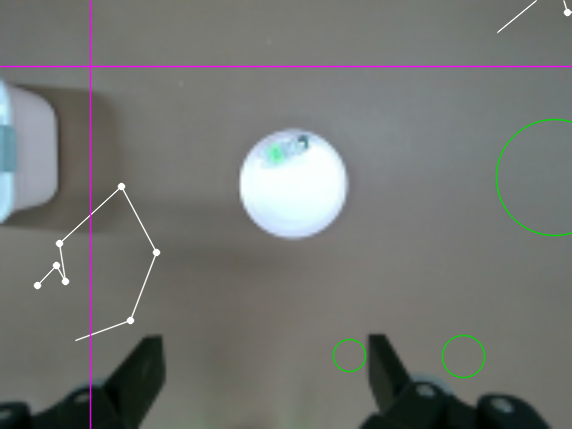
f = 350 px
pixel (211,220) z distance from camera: 631 millimetres
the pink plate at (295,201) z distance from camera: 617 millimetres
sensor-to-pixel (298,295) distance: 645 millimetres
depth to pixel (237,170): 615 millimetres
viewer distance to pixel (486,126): 586 millimetres
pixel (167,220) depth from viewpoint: 634 millimetres
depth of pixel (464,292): 631 millimetres
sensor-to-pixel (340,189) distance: 603 millimetres
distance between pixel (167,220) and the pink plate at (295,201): 237 millimetres
